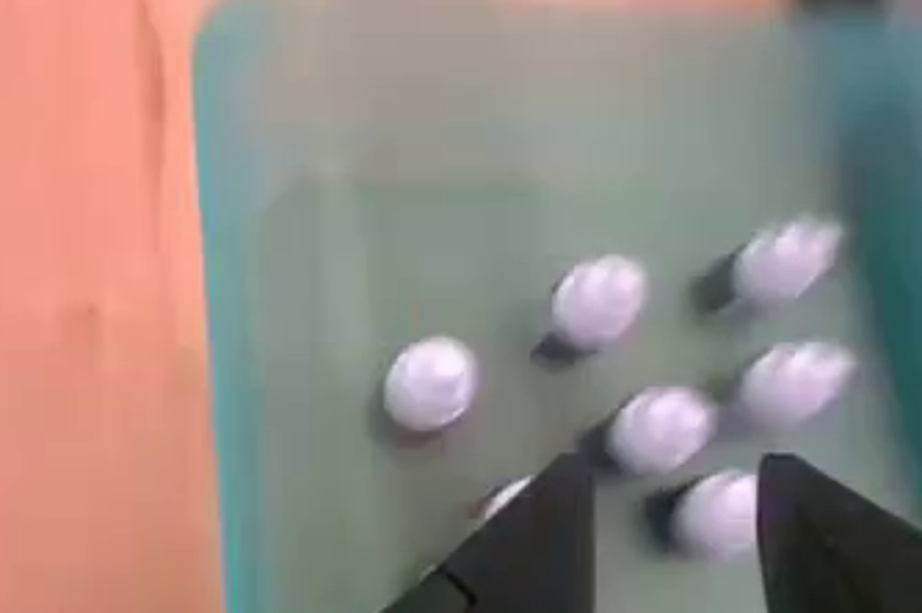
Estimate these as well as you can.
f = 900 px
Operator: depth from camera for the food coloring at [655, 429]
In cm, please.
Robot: 19.4 cm, roughly.
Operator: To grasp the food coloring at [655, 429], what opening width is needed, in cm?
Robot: About 1.8 cm, judging by the image.
